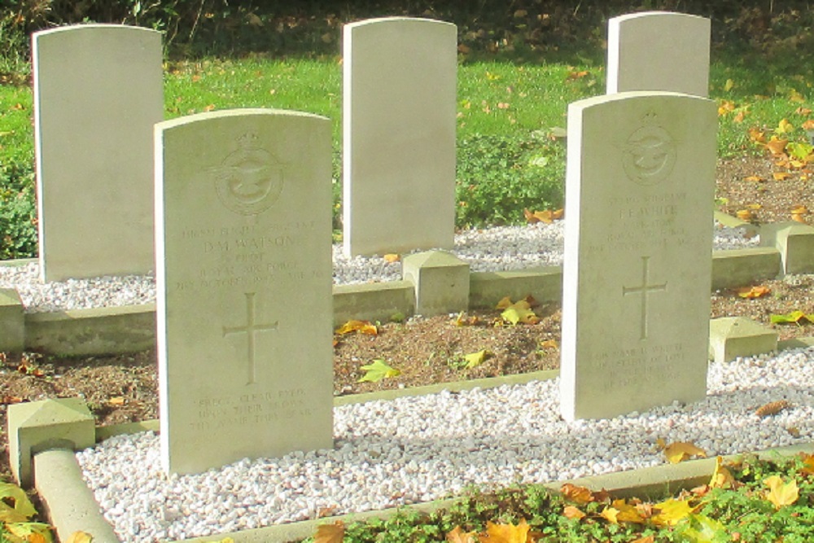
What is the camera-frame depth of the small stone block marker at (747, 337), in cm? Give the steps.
Edge pixels: (709, 340), (777, 337)
Real size parallel to the image plane ≈ 33.2 cm
Apparent size = √((777 − 709)² + (340 − 337)²) = 68 px
Focal length ≈ 1320 px
Depth = focal length × real size ÷ apparent size = 1320 × 33.2 ÷ 68 = 644.5 cm
